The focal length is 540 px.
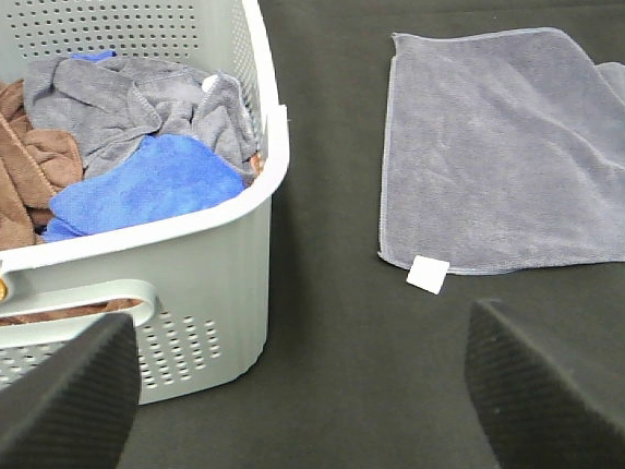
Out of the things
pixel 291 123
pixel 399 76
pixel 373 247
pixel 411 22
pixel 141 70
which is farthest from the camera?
pixel 411 22

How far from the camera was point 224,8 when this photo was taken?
482 mm

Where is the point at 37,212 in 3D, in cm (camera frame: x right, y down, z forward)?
(-21.1, -1.7, 41.0)

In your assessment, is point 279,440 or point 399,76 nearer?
point 279,440

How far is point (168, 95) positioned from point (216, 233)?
295 millimetres

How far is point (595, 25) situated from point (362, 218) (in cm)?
46.9

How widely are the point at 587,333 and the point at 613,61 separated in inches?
15.44

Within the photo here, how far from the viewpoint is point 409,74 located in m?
0.611

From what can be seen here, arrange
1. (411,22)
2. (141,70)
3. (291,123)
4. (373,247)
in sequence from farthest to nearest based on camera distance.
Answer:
1. (411,22)
2. (291,123)
3. (141,70)
4. (373,247)

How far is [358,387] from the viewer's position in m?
0.381

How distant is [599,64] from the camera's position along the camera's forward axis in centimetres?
64.4

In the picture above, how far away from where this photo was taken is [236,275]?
0.269 metres

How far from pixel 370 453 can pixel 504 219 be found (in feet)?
0.779

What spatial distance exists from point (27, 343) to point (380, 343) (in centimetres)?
23.7

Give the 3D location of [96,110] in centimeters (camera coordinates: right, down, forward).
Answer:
(-18.6, -10.6, 45.4)

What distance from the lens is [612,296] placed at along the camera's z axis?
17.36 inches

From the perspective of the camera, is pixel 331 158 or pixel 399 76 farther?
pixel 399 76

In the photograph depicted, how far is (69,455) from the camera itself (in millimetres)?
88

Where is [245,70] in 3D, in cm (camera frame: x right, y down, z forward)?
(-5.7, -14.1, 45.3)

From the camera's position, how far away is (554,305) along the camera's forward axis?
43.3 cm

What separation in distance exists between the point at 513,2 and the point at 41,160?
0.630 meters

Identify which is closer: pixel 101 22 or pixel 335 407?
pixel 335 407

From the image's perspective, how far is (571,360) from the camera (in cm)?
9.2
